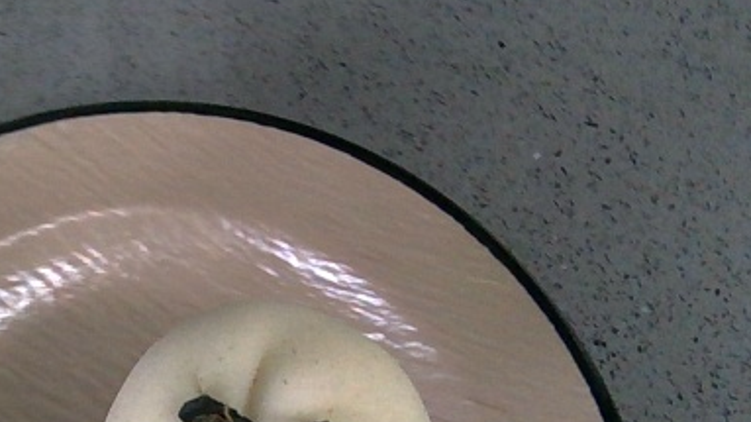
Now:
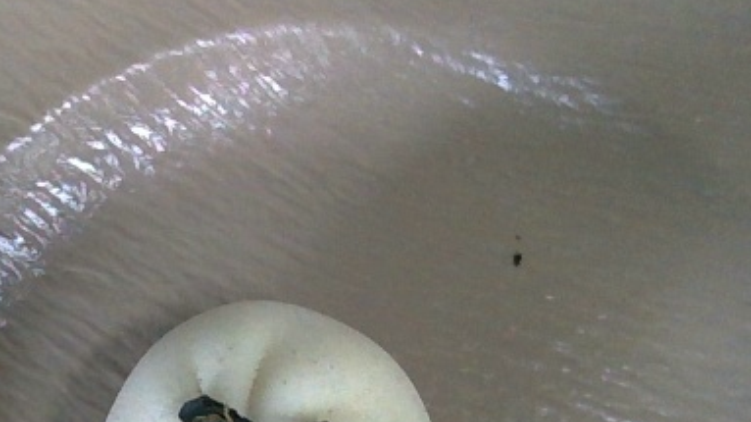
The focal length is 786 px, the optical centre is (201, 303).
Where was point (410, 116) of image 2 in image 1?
[232, 275]
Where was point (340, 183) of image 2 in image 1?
[182, 317]
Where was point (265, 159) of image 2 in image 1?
[131, 296]
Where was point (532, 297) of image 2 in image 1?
hidden
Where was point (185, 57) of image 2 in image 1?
[79, 221]
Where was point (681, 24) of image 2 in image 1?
[398, 234]
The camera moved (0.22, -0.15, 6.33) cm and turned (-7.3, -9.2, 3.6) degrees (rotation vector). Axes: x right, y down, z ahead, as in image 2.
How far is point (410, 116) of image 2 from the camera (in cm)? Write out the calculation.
Match in image 1: (232, 275)
Lens distortion: small
With the camera's turn undone = (232, 275) rotated by (7.3, 9.2, -3.6) degrees = (357, 166)
Disparity in x = 357 - 410 = -53 px
Pixels from centre = 357 - 201 = 156 px
Depth = (focal length × move right - pixels from centre × move ahead) / disparity = (786 × 0.22 - 156 × 6.33) / (-53) = (172.92 - 987.48) / (-53) = -814.56 / (-53) = 15.4 cm
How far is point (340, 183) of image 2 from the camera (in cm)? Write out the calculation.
Match in image 1: (182, 317)
Lens distortion: small
With the camera's turn undone = (182, 317) rotated by (7.3, 9.2, -3.6) degrees = (307, 213)
Disparity in x = 307 - 340 = -33 px
Pixels from centre = 307 - 201 = 106 px
Depth = (focal length × move right - pixels from centre × move ahead) / disparity = (786 × 0.22 - 106 × 6.33) / (-33) = (172.92 - 670.98) / (-33) = -498.06 / (-33) = 15.1 cm
